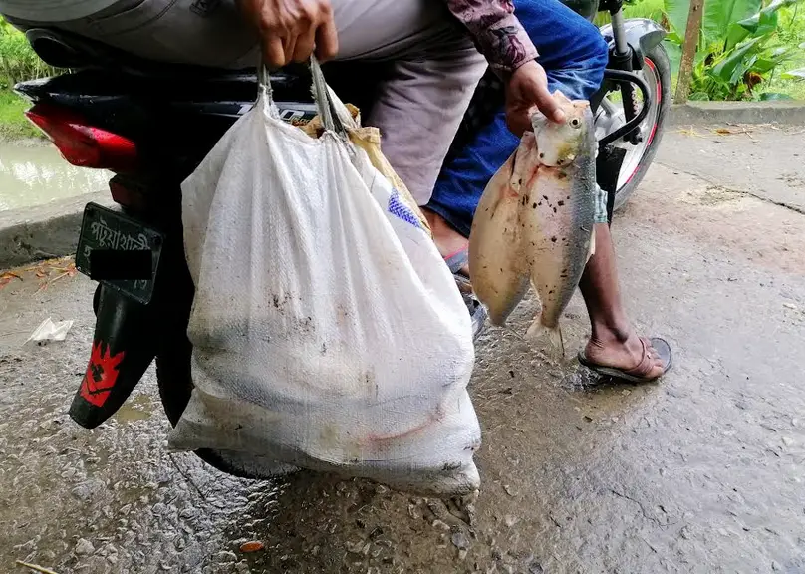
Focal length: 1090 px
**What's the camera-distance offset of the flip flop at pixel (641, 366) beyond the surface at (541, 149)?
(A) 9.9 ft
(B) 2.1 ft
(C) 5.9 ft
(D) 3.5 ft**
B

**The bulging sack at pixel (322, 316) from the license plate at pixel (119, 252), distance?
(A) 2.8 ft
(B) 1.5 ft**
B

**So how far away from us is the license plate at pixel (119, 252) in this picture?
(A) 6.4 ft
(B) 10.5 ft**
A

**Range to the bulging sack at pixel (322, 316)?
(A) 3.0 ft
(B) 5.6 ft**
B

**Hey, which is nearer the camera, the surface at (507, 432) or the surface at (207, 330)?
(A) the surface at (507, 432)
(B) the surface at (207, 330)**
B

**What is the distance between the camera and the surface at (144, 16)?
(A) 5.5 ft
(B) 8.5 ft**
A

